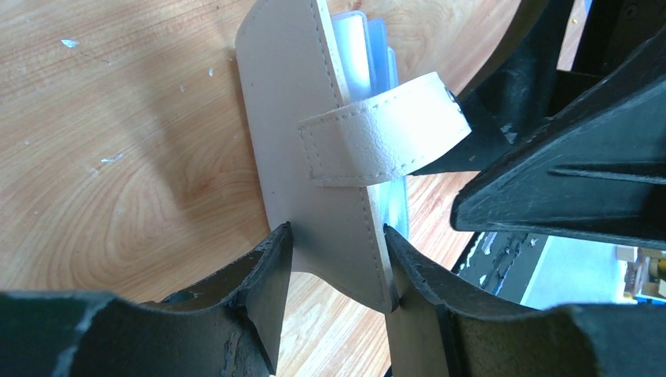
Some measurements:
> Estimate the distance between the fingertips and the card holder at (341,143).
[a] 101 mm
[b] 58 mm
b
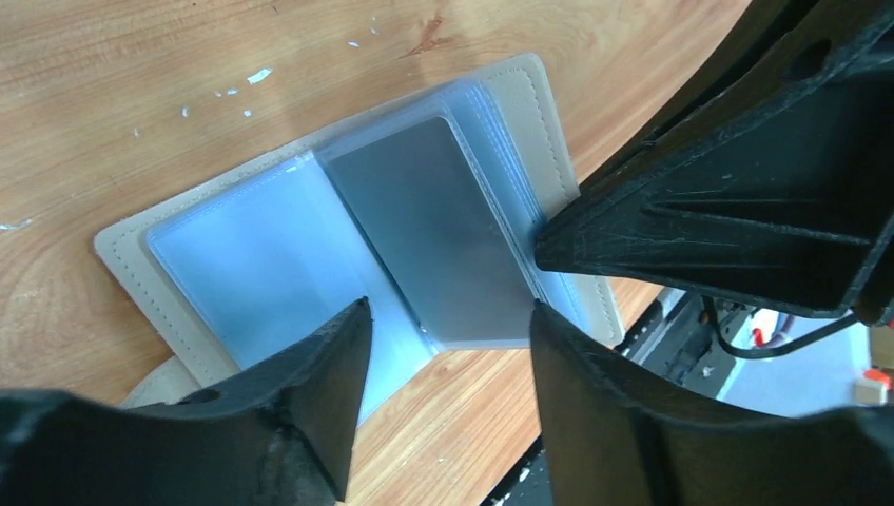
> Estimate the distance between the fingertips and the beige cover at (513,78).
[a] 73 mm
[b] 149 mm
a
